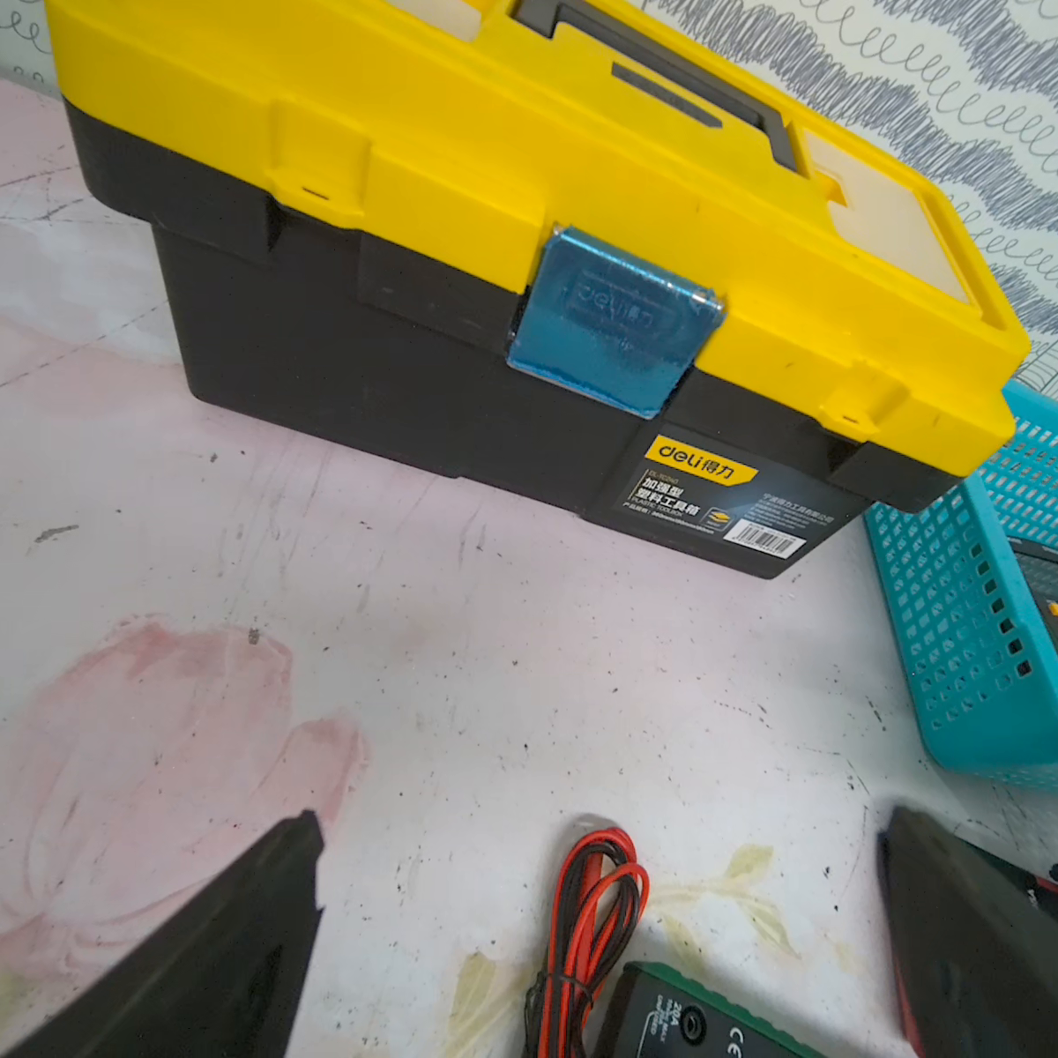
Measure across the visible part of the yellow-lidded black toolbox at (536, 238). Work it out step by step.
True span: about 32.9 cm
Opposite edges: (63, 89), (1001, 386)
Span in the image = sqrt((1001 - 63)^2 + (386 - 89)^2) = 984 px
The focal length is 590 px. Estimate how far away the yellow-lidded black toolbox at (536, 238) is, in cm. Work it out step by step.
Depth = focal length * true span / span in the image = 590 * 32.9 / 984 = 19.7 cm
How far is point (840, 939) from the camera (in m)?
0.265
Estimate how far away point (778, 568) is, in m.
0.346
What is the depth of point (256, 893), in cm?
7.7
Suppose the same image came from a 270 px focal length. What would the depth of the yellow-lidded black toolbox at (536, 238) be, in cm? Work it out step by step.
Depth = focal length * true span / span in the image = 270 * 32.9 / 984 = 9.0 cm
